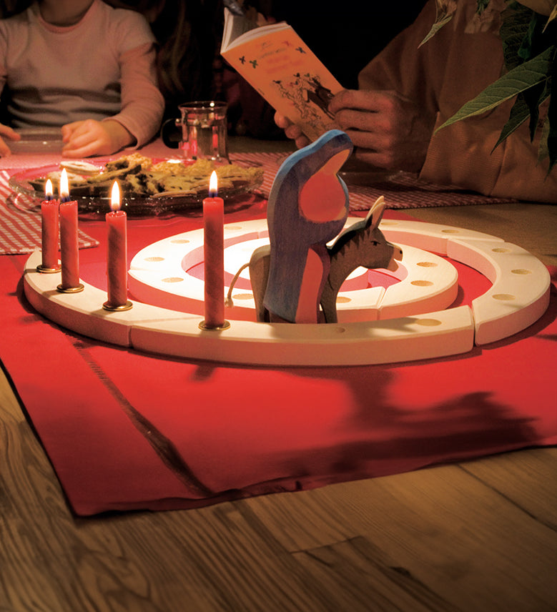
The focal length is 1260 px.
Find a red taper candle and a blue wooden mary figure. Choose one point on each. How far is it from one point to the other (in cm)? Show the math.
Red taper candle: at (214, 257), depth ≈ 85.9 cm
Blue wooden mary figure: at (305, 226), depth ≈ 86.3 cm
Difference in the image plane ≈ 6.6 cm
Depth difference = 86.3 - 85.9 = 0.4 cm
Straight-line distance = √(difference in the image plane² + depth difference²) = √(6.6² + 0.4²) = 6.6 cm
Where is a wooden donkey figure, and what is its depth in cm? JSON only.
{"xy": [341, 262], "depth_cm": 88.2}
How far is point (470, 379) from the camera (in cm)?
83.9
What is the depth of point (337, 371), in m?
0.852
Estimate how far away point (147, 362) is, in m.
0.861
